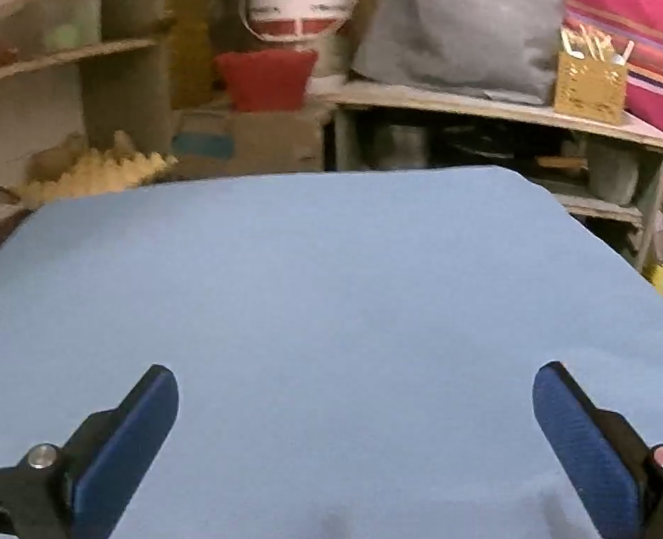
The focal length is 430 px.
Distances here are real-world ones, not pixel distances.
A straight line from point (99, 282) to point (592, 378) would be 42 cm long.
Point (546, 479) lies at a distance from point (44, 352) of about 36 cm.
Between point (243, 408) and point (99, 282), the one closer to the camera is point (243, 408).
Seen from the camera, point (44, 352) lies at a depth of 29 cm.
